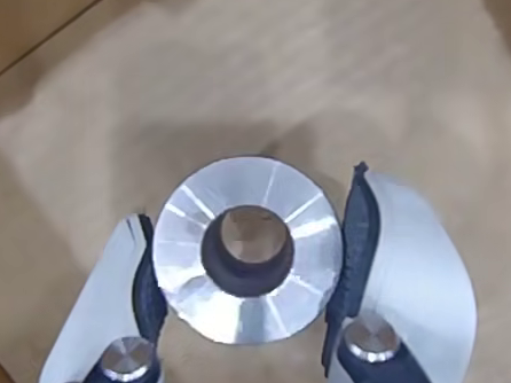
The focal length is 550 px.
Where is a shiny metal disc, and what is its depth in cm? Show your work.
Pixel: (248, 239)
Edges: (152, 249), (342, 249)
Span in the image = 342 - 152 = 190 px
Real span ≈ 3.8 cm
Depth = focal length × real span / span in the image = 550 × 3.8 / 190 = 11.0 cm
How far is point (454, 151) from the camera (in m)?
0.179
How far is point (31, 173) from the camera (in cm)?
18.4
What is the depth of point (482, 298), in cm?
18.7
